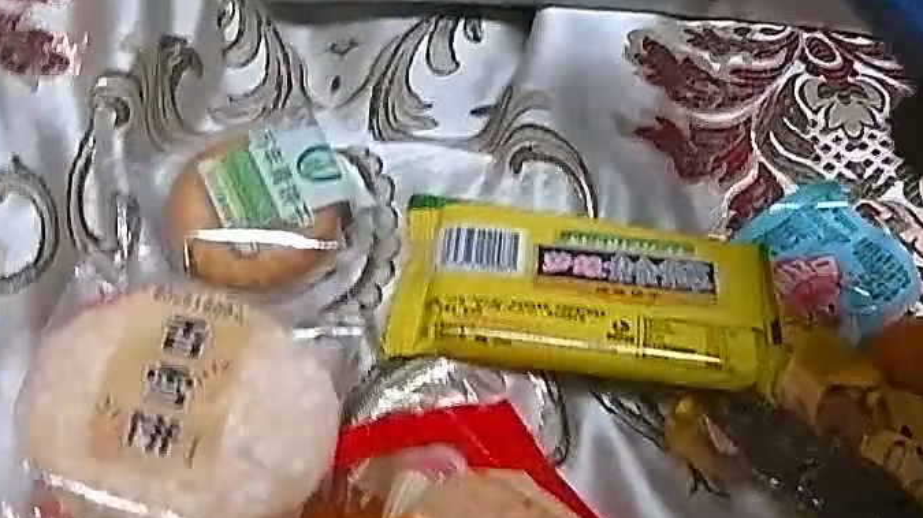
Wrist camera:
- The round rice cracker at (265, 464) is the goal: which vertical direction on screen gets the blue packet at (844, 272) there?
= down
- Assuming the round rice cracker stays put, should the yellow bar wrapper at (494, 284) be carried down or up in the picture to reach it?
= down
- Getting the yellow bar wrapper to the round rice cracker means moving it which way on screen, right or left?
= left
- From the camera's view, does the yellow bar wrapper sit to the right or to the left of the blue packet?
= left
